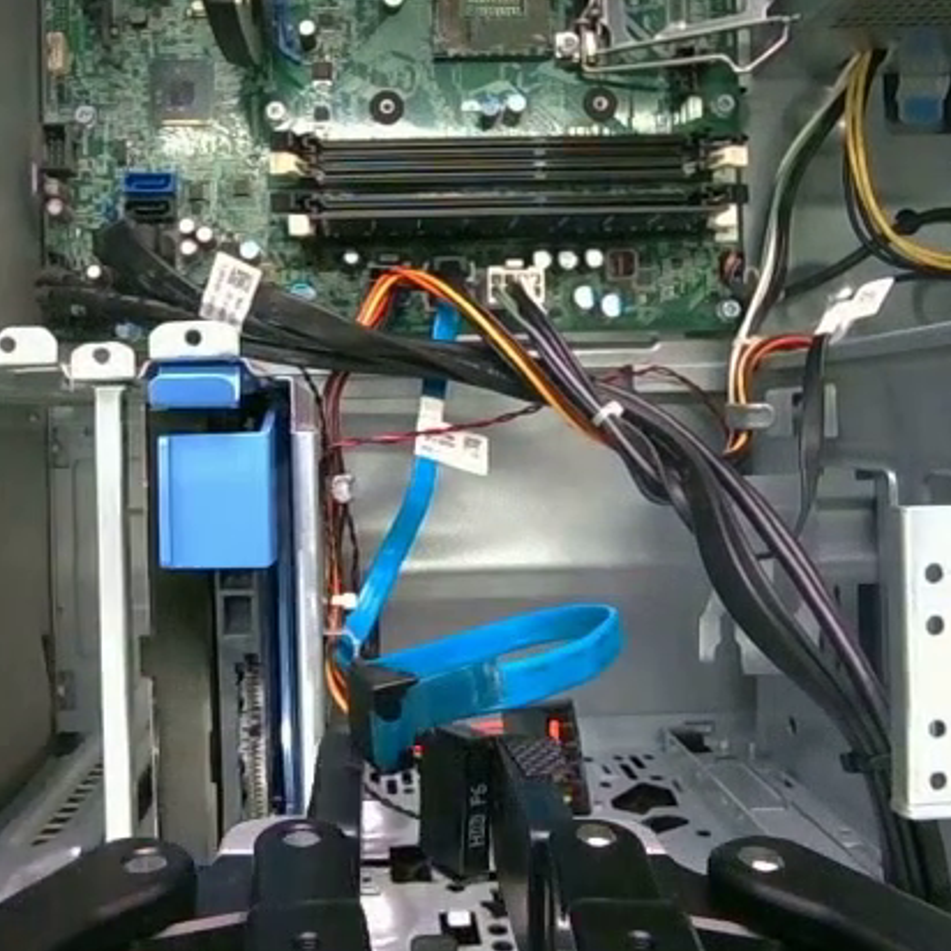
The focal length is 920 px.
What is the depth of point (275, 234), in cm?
31.8
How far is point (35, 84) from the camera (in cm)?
31.2
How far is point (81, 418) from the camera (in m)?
0.331
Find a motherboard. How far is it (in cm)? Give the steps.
Position in the image: (324, 72)
Edges: (45, 96), (742, 96)
Span in pixels = 742 - 45 = 697 px
True span: about 24.3 cm
Depth = focal length * true span / span in pixels = 920 * 24.3 / 697 = 32.1 cm
